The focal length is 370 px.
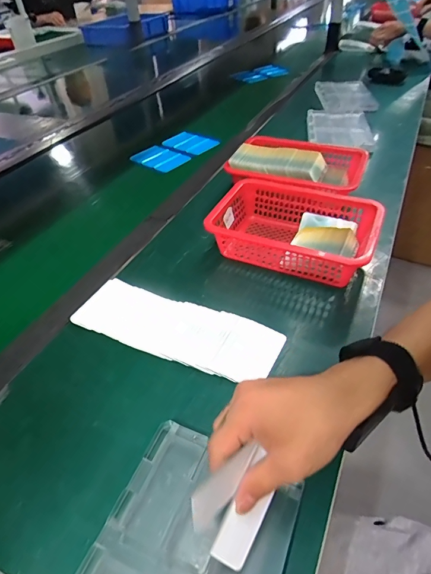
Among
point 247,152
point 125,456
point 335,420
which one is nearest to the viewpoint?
point 335,420

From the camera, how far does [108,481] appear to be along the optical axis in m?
0.330

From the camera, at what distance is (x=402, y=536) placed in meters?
0.461

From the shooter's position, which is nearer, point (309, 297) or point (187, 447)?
point (187, 447)

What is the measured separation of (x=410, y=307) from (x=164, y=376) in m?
1.469

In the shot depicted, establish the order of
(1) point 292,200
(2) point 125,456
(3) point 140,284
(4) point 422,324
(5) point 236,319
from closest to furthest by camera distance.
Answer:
1. (4) point 422,324
2. (2) point 125,456
3. (5) point 236,319
4. (3) point 140,284
5. (1) point 292,200

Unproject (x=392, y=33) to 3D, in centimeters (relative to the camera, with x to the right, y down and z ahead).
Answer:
(82.2, -118.1, 173.1)

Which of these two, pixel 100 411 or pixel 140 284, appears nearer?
pixel 100 411

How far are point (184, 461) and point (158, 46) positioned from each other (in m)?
2.750

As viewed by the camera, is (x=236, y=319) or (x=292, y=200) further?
(x=292, y=200)

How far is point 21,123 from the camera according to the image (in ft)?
4.331

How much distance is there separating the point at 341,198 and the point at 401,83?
1036 millimetres

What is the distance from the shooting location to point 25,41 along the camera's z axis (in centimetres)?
200.1

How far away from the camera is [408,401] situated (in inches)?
11.47

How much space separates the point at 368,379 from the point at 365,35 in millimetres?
2138

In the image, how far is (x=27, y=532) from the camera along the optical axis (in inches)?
11.93

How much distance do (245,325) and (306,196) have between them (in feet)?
0.802

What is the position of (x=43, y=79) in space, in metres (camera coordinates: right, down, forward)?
(-0.900, -1.083, 1.943)

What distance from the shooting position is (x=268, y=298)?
491mm

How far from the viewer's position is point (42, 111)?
238.4 cm

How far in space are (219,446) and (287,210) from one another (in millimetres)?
434

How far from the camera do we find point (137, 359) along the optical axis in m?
0.421

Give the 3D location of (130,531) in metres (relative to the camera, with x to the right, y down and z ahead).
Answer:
(-0.067, 0.192, 0.292)
